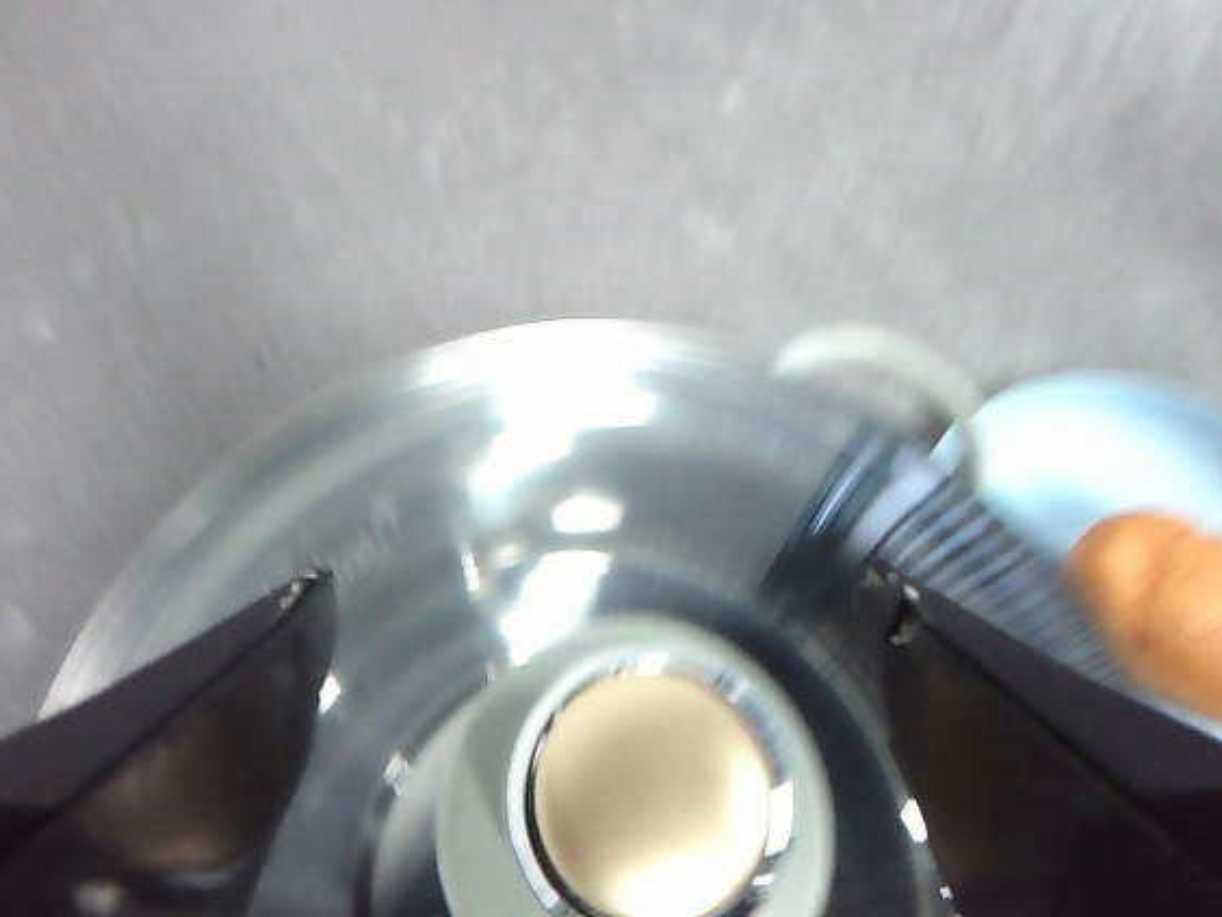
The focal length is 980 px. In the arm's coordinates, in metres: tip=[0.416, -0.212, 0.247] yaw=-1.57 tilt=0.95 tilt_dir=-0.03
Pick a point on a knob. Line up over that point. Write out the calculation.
Knob: pixel (653, 783)
Where the gripper would land: (588, 692)
Error right in the picture ≈ 0.011 m
Error up in the picture ≈ -0.015 m
Picture right, in the arm's axes = (cos(yaw), sin(yaw)) = (cos(-1.57), sin(-1.57)) = (0.001, -1.000)
Picture up, in the arm's axes = (-sin(yaw), cos(yaw)) = (1.000, 0.001)
Move = error right × picture right + error up × picture up = 0.011 × (0.001, -1.000) + (-0.015) × (1.000, 0.001) = (-0.015, -0.011) m
Target = tip + move = (0.416, -0.212) + (-0.015, -0.011) = (0.401, -0.223) m
Distance to move = √((-0.015)² + (-0.011)²) = 0.019 m
Lined up before the move (within 0.02 m)? 0.019 < 0.02, so yes
